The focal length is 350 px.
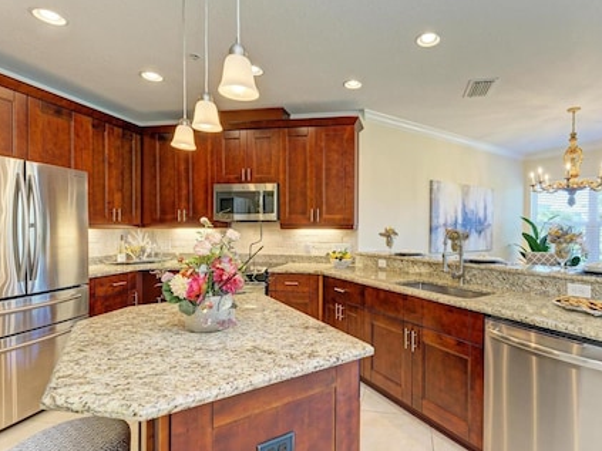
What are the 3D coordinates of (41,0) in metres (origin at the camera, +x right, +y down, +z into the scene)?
(-1.43, -1.27, 2.25)

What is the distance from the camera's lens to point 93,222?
3.81 m

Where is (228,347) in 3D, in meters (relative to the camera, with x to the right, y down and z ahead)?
(-0.24, 0.44, 1.29)

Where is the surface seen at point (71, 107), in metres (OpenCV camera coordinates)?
(-2.03, -1.08, 3.57)

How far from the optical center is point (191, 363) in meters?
1.16

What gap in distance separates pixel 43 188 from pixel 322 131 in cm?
243

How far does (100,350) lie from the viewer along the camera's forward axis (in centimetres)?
133

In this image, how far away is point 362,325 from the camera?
2.94 m

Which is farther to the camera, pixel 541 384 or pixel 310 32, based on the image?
pixel 310 32

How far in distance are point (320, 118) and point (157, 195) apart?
217cm

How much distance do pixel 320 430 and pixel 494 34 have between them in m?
2.51

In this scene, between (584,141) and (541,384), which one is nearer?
(541,384)

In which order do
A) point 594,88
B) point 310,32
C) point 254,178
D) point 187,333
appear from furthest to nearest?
point 254,178 → point 594,88 → point 310,32 → point 187,333

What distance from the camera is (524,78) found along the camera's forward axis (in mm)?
2742

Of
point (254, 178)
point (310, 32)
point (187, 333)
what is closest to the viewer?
point (187, 333)

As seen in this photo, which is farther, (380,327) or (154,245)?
(154,245)

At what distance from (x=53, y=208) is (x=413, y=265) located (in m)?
2.93

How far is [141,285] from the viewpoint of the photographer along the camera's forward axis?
387cm

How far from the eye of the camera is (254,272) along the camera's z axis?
11.8 feet

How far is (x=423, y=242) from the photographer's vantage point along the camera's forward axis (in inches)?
174

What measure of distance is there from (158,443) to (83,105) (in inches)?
141

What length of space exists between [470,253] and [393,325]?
2915 mm

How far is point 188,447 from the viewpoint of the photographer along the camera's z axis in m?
0.99
